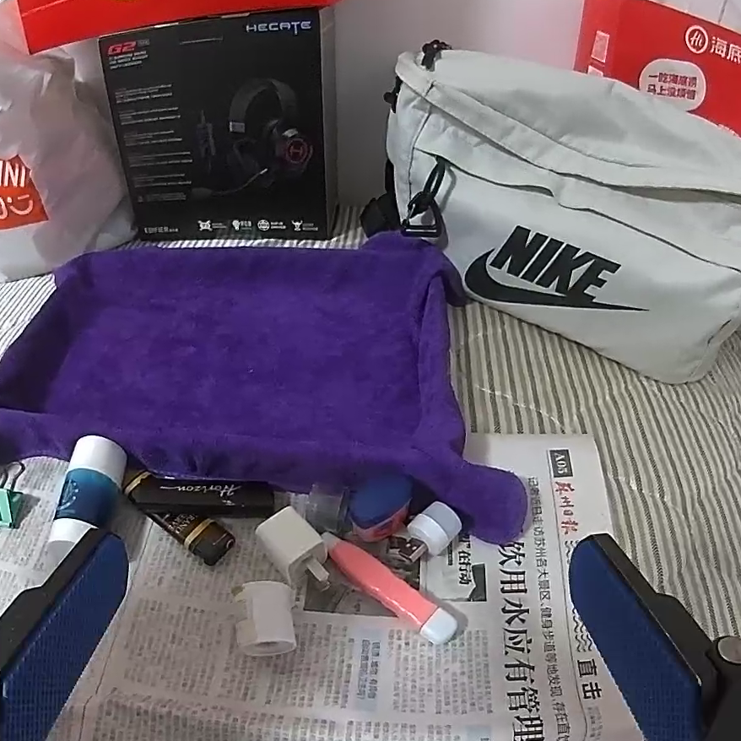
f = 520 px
In the image, going from the purple towel-lined tray near 246,353 to the red paper bag near 688,66, is the direction up or down? Format: JSON
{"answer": "up"}
Compared with the pink tube, is the white cap near 264,619 on the right or the left in the picture? Format: JSON
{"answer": "left"}
which direction does the pink tube need to be dragged to reach the red paper bag near 688,66, right or left? Format: JSON
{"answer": "right"}
Given that the purple towel-lined tray near 246,353 won't move, must the red paper bag near 688,66 go left or right to reach it? Format: JSON
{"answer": "left"}
For reaching the pink tube, does the red paper bag near 688,66 go up or down in the picture? Format: JSON
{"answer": "down"}
